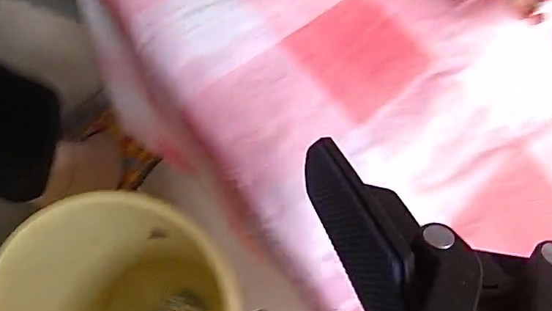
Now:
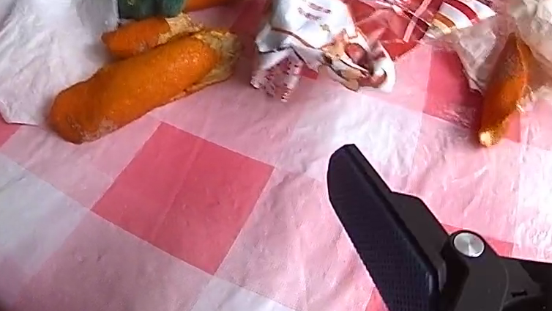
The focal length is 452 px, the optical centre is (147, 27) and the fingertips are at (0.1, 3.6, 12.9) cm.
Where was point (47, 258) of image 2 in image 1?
[233, 69]
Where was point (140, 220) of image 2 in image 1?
[317, 62]
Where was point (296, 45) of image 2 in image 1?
out of view
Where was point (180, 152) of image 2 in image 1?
[365, 19]
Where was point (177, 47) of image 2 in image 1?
out of view
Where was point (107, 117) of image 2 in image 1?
out of view
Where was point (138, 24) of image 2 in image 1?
out of view
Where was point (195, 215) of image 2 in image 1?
[361, 74]
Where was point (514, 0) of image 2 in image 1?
out of view
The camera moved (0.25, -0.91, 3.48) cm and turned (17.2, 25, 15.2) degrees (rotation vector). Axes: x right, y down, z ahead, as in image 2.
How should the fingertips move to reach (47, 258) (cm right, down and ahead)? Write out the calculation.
Match in image 1: (233, 69)
Lens distortion: too large to triangulate
Depth by eye ≈ 15.5 cm
Right of the camera ≈ -3.8 cm
Down from the camera ≈ 8.9 cm
From the fingertips = (right, down, depth) - fingertips = (-3.8, 8.9, 15.5) - (0.1, 3.6, 12.9) = (-3.9, 5.3, 2.6) cm
Would the fingertips close on that exact spot? no
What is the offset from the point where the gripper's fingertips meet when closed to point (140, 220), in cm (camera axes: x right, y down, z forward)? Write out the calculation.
Match in image 1: (317, 62)
Lens distortion: too large to triangulate
Depth by eye ≈ 16.5 cm
Right of the camera ≈ -0.3 cm
Down from the camera ≈ 7.5 cm
From the fingertips = (right, down, depth) - fingertips = (-0.3, 7.5, 16.5) - (0.1, 3.6, 12.9) = (-0.4, 3.9, 3.6) cm
Would the fingertips close on that exact spot? no
